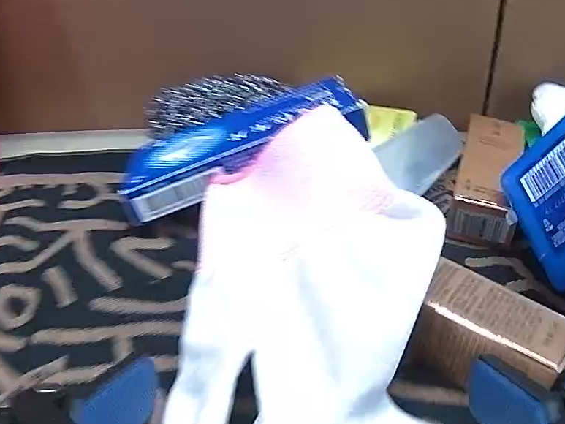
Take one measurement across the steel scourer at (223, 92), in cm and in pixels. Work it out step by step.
Actual size ≈ 7.1 cm
Opposite edges: (145, 119), (270, 77)
Size in pixels = sqrt((270 - 145)^2 + (119 - 77)^2) = 132 px
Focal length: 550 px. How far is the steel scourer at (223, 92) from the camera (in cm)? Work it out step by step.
Distance = focal length * actual size / size in pixels = 550 * 7.1 / 132 = 29.6 cm
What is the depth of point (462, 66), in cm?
29.4
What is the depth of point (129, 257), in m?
0.228
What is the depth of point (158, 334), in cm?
19.7
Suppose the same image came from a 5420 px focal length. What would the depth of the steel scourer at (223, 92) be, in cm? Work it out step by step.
Distance = focal length * actual size / size in pixels = 5420 * 7.1 / 132 = 291.5 cm
